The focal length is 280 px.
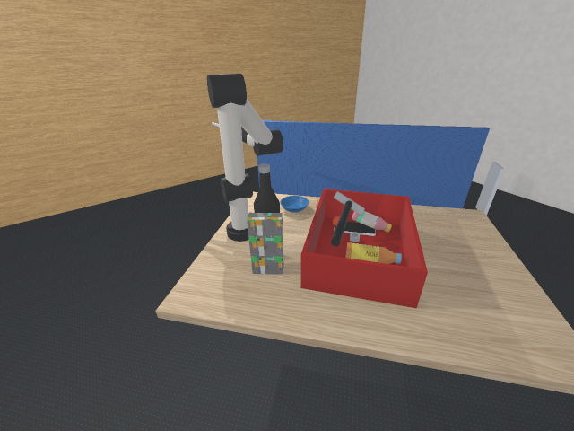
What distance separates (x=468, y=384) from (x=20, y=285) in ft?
9.788

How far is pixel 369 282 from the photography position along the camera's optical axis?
70.9 centimetres

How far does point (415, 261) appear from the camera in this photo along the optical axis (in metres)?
0.734

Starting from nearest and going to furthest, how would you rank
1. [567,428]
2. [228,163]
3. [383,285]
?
[383,285] → [228,163] → [567,428]

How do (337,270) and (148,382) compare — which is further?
(148,382)

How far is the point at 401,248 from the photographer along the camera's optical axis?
92.1 cm

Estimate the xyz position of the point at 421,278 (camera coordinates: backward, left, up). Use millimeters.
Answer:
(-664, -318, -149)

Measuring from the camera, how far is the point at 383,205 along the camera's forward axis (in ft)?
3.322

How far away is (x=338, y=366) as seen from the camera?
59.38 inches

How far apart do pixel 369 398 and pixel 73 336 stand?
172.9cm

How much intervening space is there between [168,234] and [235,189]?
6.564 feet

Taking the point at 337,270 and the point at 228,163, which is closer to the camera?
the point at 337,270

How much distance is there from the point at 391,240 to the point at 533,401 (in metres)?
1.209

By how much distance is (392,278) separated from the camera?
68.5 centimetres

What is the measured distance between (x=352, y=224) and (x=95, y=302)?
1884 millimetres

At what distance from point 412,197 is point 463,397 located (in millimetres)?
998

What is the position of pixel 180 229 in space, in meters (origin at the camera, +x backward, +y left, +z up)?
(-2.705, 1.022, -0.134)

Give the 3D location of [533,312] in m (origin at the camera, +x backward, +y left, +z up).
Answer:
(-0.696, -0.609, -0.238)

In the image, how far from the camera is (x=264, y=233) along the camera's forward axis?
2.481ft

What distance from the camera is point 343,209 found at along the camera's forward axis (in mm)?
903

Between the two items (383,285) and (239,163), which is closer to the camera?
(383,285)

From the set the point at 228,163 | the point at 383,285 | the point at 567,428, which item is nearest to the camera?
the point at 383,285

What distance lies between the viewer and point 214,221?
9.259 ft
